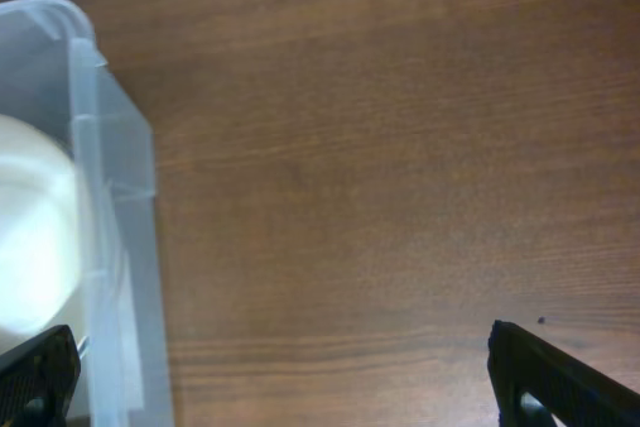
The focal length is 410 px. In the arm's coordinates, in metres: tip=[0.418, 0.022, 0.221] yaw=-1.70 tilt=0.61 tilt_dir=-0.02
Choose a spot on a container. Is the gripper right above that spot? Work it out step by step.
Container: at (5, 58)
Where the gripper would land: (297, 294)
Offset right in the picture ≈ -0.181 m
Offset up in the picture ≈ 0.150 m
Picture right, in the arm's axes = (cos(yaw), sin(yaw)) = (cos(-1.70), sin(-1.70)) = (-0.129, -0.992)
Picture up, in the arm's axes = (-sin(yaw), cos(yaw)) = (0.992, -0.129)
Move = offset right × picture right + offset up × picture up = -0.181 × (-0.129, -0.992) + 0.150 × (0.992, -0.129) = (0.172, 0.160) m
Goal = tip + move = (0.418, 0.022) + (0.172, 0.160) = (0.590, 0.182) m
Length of the move = √(0.172² + 0.160²) = 0.235 m
Lined up (within 0.02 m)? 0.235 ≥ 0.02, so no
